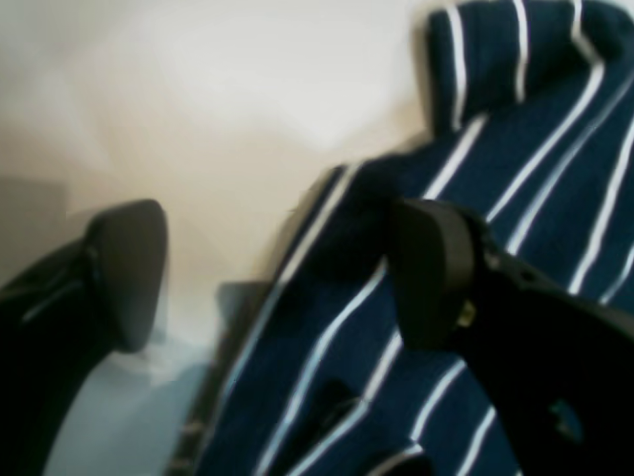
Judge whether the spot at 490,201 lies more than 20 centimeters away from the camera. Answer yes or no.
No.

what's the real distance the spot at 95,175 to the spot at 379,400
12.4 centimeters.

Give me the depth of the spot at 250,204.
12.1 centimeters.

Need to know if the spot at 379,400 is further from the camera than the spot at 95,175. Answer yes or no.
Yes.

